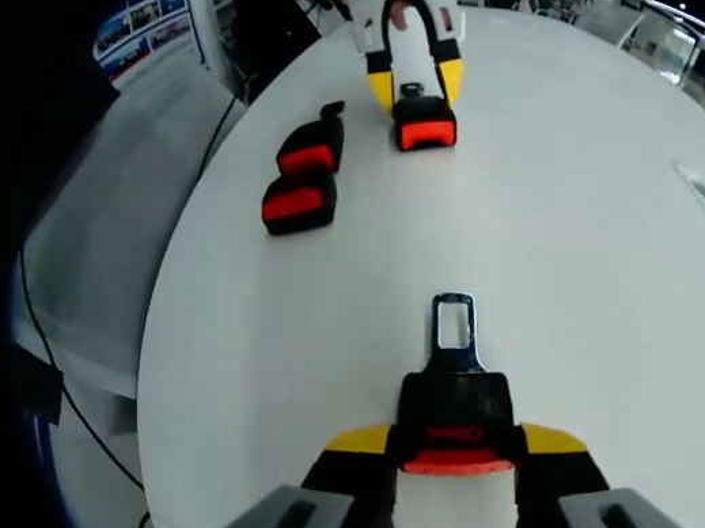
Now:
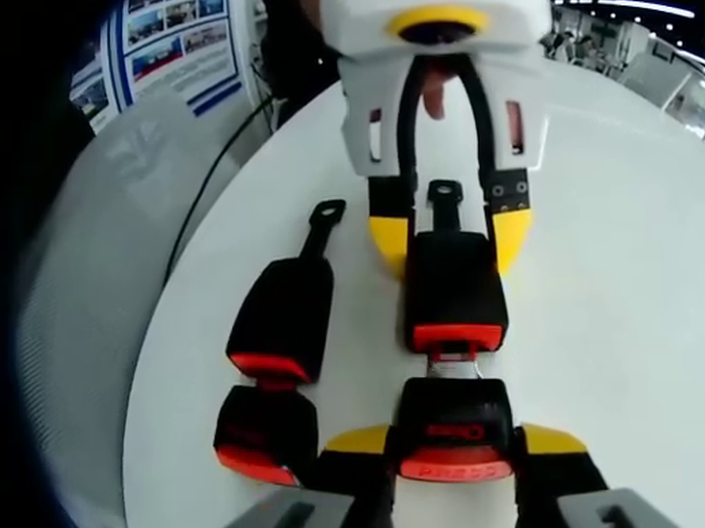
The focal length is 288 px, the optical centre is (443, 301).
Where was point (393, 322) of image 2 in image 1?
[385, 144]
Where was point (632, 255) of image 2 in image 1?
[555, 115]
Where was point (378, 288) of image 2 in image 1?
[373, 133]
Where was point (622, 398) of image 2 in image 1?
[550, 174]
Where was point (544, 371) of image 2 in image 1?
[487, 157]
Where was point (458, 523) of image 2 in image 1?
[439, 233]
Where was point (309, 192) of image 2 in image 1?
[314, 103]
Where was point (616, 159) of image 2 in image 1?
[552, 71]
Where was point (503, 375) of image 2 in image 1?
[459, 159]
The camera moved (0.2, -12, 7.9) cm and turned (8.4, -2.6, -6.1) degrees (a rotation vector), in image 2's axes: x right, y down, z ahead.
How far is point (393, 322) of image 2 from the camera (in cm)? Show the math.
Match in image 1: (385, 144)
Lens distortion: too large to triangulate
Depth ~ 16.3 cm
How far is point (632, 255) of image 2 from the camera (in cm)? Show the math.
Match in image 1: (555, 115)
Lens distortion: too large to triangulate
Depth ~ 20.4 cm
